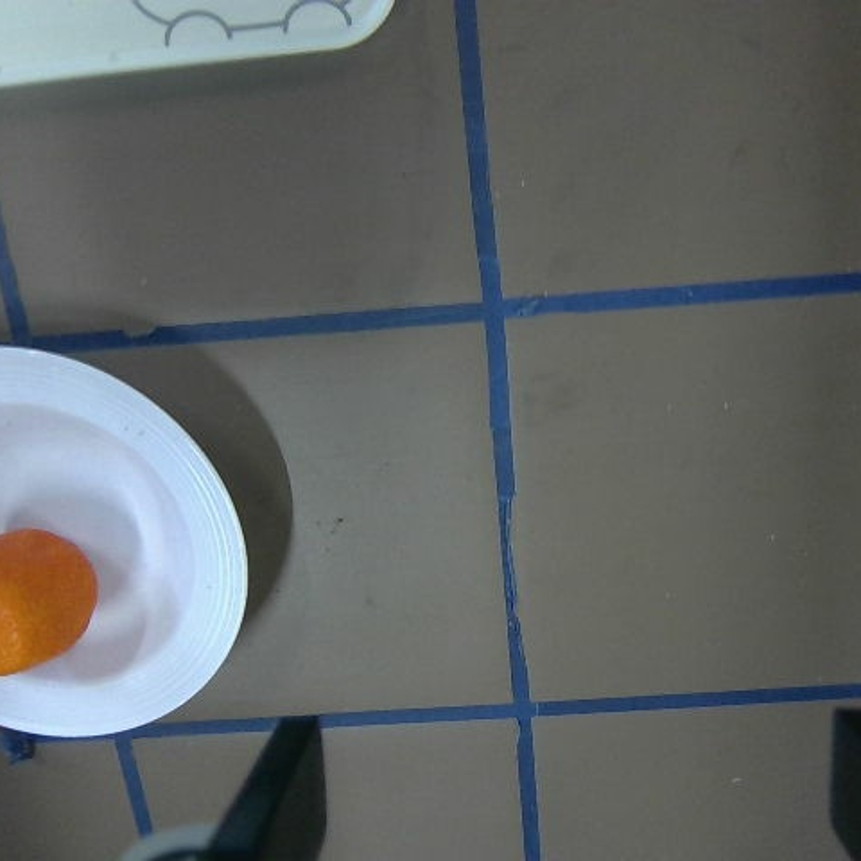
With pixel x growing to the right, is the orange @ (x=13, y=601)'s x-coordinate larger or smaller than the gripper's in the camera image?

Smaller

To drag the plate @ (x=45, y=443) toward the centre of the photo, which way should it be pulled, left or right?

Right

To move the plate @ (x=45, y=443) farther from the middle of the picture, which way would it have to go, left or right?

Left

